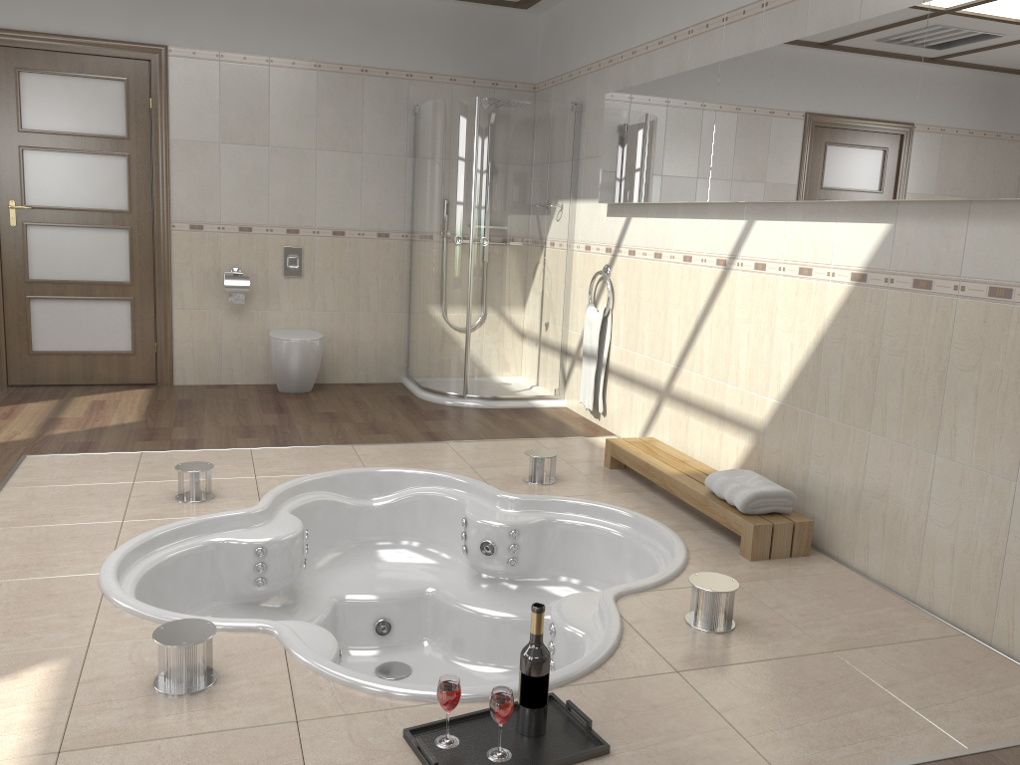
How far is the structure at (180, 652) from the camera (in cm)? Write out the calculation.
Edge pixels: (185, 618), (185, 694)
Physical size ≈ 19.0 cm
Apparent size = 694 - 618 = 76 px
Focal length ≈ 880 px
Distance = focal length · physical size / apparent size = 880 · 19.0 / 76 = 220.0 cm
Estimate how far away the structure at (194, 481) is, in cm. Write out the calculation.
Edge pixels: (194, 461), (194, 502)
Physical size ≈ 16.6 cm
Apparent size = 502 - 461 = 41 px
Distance = focal length · physical size / apparent size = 880 · 16.6 / 41 = 356.3 cm
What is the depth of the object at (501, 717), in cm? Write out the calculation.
Edge pixels: (502, 685), (499, 762)
Physical size ≈ 16.9 cm
Apparent size = √((502 - 499)² + (762 - 685)²) = 77 px
Distance = focal length · physical size / apparent size = 880 · 16.9 / 77 = 193.1 cm
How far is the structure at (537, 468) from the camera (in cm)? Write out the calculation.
Edge pixels: (540, 448), (540, 485)
Physical size ≈ 17.0 cm
Apparent size = 485 - 448 = 37 px
Distance = focal length · physical size / apparent size = 880 · 17.0 / 37 = 404.3 cm
